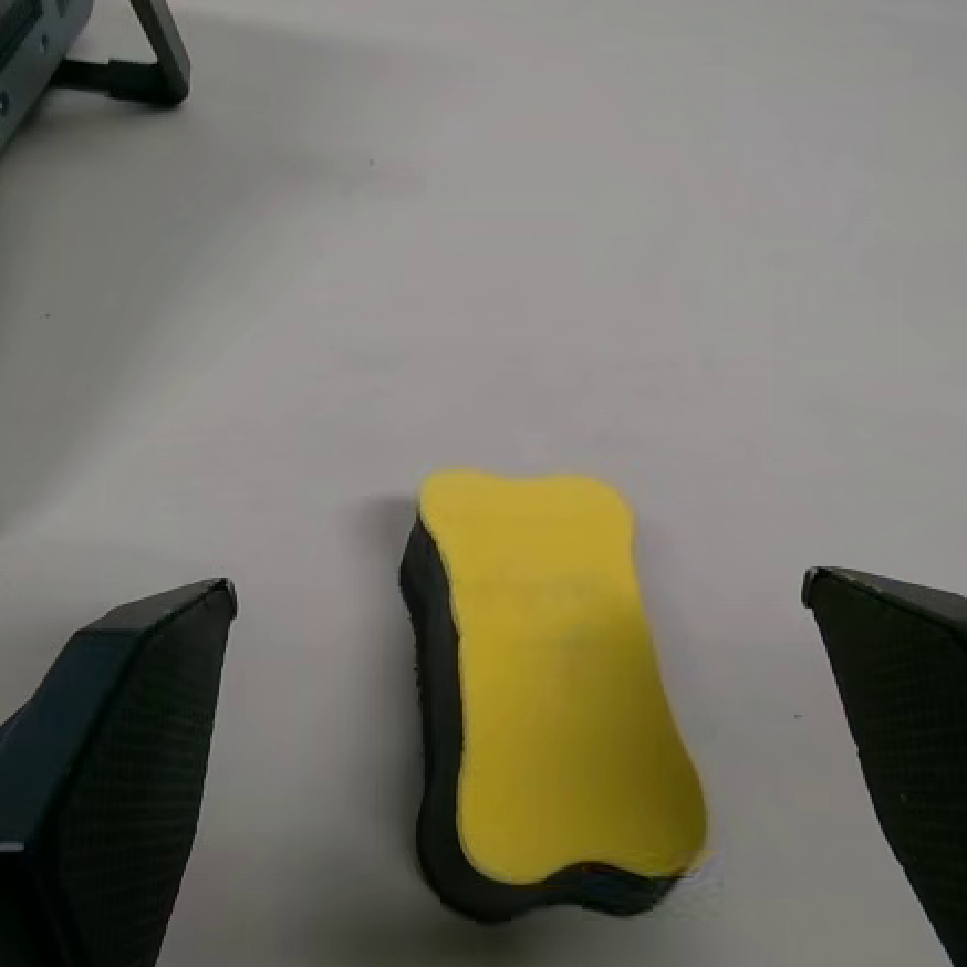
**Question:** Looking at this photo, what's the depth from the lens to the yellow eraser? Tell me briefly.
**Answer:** 11.5 cm, roughly.

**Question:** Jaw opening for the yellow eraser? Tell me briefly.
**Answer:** Somewhere near 3.6 cm.

